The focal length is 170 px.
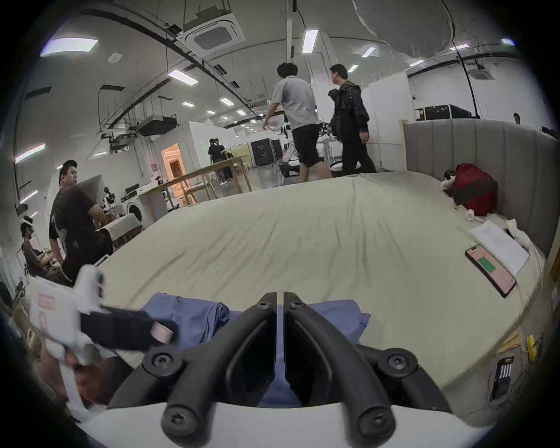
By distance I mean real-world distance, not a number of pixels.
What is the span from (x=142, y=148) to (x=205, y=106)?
3.56 m

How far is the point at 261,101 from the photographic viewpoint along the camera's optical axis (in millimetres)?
6797

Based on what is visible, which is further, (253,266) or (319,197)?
(319,197)

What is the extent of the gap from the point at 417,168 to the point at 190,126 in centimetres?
752.7

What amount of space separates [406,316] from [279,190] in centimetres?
93.3

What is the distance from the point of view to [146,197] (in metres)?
2.04

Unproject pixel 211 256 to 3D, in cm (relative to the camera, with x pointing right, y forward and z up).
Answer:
(-20.2, 45.7, -9.6)

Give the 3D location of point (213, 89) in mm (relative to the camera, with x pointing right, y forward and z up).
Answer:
(-3046, 5463, 6124)

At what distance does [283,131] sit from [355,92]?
232.0 cm

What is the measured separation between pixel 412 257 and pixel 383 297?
138 mm

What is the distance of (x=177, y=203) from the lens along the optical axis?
371.0cm

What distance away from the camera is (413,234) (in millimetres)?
342

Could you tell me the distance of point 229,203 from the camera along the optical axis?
1002mm

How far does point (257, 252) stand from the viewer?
435mm

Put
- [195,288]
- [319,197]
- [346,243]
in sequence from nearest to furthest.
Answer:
1. [195,288]
2. [346,243]
3. [319,197]

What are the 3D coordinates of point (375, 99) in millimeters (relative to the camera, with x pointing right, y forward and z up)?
(1737, 2119, 2282)

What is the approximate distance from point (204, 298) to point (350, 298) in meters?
0.29

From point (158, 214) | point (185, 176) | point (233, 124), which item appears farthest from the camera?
point (233, 124)

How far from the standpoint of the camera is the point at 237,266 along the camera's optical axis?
39.3cm

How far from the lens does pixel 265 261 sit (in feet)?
1.28

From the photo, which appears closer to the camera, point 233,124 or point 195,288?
point 195,288

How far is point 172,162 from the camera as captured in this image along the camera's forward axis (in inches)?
246.38
